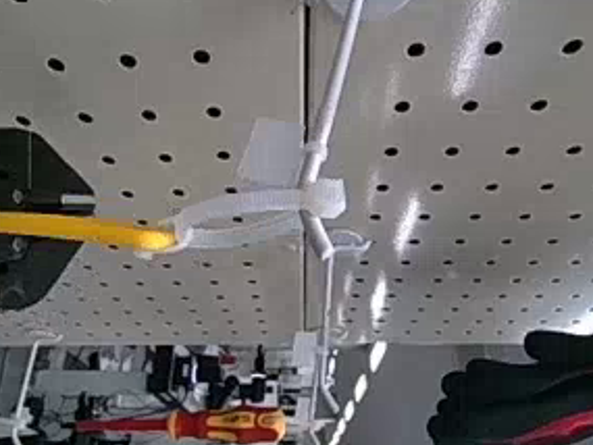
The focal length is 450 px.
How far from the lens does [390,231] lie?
28.5 cm

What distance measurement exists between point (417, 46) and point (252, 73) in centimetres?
6.5

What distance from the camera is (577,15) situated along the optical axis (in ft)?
0.531

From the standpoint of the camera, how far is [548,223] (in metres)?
0.278

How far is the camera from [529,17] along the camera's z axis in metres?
0.162

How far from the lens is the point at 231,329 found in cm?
43.8

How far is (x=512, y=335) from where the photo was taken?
0.457m

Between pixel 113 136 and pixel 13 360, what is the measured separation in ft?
8.991

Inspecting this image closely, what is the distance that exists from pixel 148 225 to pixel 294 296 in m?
0.144

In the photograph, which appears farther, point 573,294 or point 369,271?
point 573,294

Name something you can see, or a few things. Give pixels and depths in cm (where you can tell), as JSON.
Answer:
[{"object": "hook", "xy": [333, 105], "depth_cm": 11.5}, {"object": "white tie", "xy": [250, 215]}, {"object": "yellow handle", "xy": [115, 231]}]

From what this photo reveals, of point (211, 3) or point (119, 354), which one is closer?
point (211, 3)

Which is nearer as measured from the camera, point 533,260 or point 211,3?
point 211,3

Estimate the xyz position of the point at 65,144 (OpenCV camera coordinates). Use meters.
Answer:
(-0.112, -0.038, 0.211)

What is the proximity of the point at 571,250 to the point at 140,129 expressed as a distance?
0.922 ft

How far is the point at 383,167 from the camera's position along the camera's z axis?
231mm

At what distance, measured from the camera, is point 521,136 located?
0.213 metres

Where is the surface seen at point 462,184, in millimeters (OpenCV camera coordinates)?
(88, -21, 244)
